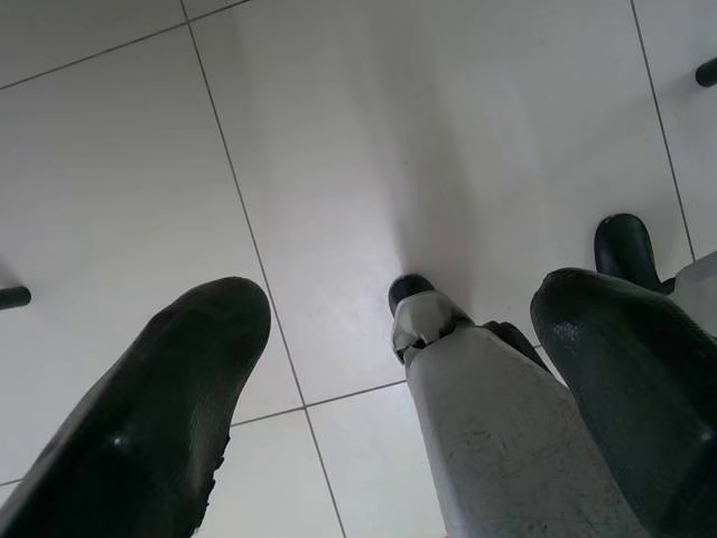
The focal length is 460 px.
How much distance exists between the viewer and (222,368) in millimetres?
78

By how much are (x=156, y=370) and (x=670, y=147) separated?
716 mm

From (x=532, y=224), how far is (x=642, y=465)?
0.58 meters

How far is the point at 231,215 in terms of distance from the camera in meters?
0.64

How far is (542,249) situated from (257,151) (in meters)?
0.41

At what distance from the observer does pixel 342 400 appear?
0.68 meters

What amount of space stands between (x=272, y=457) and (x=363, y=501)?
0.15 meters

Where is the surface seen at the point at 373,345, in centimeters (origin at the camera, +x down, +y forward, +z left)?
(11.2, 64.4, -1.3)

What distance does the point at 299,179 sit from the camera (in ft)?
2.05

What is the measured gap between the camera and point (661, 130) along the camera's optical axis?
1.944ft

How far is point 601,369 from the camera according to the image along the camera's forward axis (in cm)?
7.6

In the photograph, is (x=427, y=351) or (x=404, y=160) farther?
(x=404, y=160)

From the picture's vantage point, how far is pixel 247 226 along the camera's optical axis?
63.7 centimetres

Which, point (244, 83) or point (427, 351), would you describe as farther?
point (244, 83)

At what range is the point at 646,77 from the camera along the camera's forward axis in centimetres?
58.8

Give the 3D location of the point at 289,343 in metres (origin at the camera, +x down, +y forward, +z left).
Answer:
(0.110, 0.653, 0.107)

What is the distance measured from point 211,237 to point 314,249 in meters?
0.15

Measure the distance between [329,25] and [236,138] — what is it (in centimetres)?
19.5

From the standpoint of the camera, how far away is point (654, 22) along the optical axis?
1.923 feet

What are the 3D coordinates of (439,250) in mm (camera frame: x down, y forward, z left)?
(-22, 625, -103)
